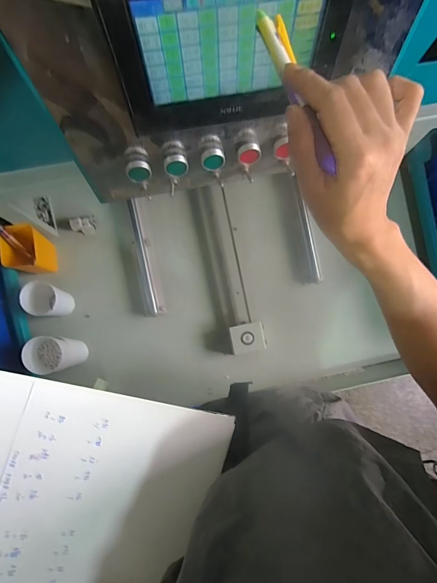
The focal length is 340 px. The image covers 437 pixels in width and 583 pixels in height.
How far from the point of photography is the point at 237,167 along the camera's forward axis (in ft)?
1.542

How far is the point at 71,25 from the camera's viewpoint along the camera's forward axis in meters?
0.704

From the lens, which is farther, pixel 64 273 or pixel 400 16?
pixel 64 273

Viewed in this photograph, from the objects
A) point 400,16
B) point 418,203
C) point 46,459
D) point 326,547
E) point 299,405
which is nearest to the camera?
point 326,547

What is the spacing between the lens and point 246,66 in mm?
341

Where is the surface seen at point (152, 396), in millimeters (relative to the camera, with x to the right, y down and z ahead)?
(-137, 224, 701)

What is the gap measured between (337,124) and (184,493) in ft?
1.172

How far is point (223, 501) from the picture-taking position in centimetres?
26.1

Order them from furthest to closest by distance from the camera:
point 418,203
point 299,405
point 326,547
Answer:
point 418,203 → point 299,405 → point 326,547

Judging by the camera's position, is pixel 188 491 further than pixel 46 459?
Yes

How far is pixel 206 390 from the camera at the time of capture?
725mm

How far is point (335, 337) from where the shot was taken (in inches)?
28.57

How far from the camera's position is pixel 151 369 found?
0.718 metres

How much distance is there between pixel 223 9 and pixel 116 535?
1.510ft

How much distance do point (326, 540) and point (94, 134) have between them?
2.741 feet

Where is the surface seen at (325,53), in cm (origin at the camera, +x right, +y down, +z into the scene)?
(10.1, -21.5, 34.2)

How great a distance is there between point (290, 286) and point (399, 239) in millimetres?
462

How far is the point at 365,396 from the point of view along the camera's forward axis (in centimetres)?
127.5

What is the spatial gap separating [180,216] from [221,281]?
0.167 m

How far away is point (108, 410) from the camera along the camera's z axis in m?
0.314

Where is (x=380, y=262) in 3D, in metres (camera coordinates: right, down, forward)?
(0.140, -0.023, 0.291)

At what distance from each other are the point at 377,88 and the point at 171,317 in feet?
1.891

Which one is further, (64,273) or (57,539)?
(64,273)
